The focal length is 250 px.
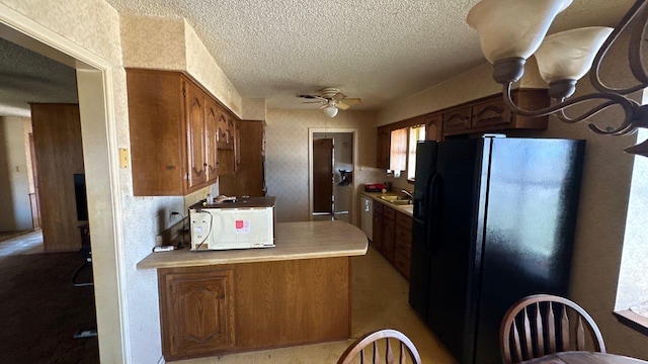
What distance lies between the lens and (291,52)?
210cm

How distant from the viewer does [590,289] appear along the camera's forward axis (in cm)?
179

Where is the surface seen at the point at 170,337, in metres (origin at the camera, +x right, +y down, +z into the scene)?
(-1.16, 1.18, 1.91)

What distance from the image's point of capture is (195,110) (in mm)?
1816

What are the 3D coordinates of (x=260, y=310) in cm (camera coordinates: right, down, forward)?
(-51, 104, 203)

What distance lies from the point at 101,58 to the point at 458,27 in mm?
2151

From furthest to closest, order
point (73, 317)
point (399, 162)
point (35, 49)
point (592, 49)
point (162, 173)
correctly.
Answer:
point (399, 162)
point (73, 317)
point (162, 173)
point (35, 49)
point (592, 49)

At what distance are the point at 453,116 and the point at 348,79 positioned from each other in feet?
4.02

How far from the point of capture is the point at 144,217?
5.77 feet

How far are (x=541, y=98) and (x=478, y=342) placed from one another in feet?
6.62

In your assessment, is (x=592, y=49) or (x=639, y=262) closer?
(x=592, y=49)

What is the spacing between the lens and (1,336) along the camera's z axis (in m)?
2.21

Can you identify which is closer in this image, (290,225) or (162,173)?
(162,173)

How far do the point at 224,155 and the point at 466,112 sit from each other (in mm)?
2701

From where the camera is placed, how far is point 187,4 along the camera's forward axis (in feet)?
4.62

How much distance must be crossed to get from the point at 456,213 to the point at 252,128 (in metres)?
3.01

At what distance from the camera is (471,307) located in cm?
179

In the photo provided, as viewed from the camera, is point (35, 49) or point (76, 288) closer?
point (35, 49)

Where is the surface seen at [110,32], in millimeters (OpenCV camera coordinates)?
(-1216, -852, 1438)

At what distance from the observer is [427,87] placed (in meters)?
3.17

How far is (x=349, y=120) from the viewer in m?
4.85

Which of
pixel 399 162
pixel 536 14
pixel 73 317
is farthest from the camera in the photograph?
pixel 399 162

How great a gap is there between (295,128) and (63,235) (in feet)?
13.6
